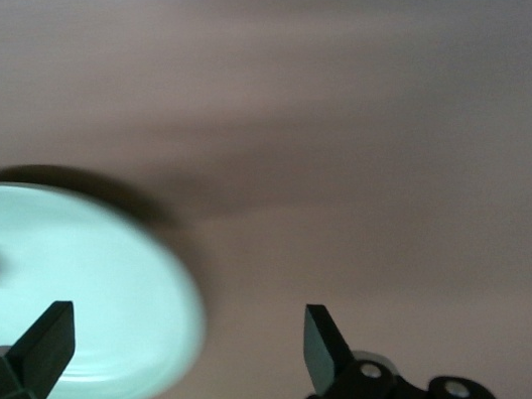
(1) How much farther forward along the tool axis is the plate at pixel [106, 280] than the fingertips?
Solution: 3.4 inches
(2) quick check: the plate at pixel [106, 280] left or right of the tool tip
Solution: left
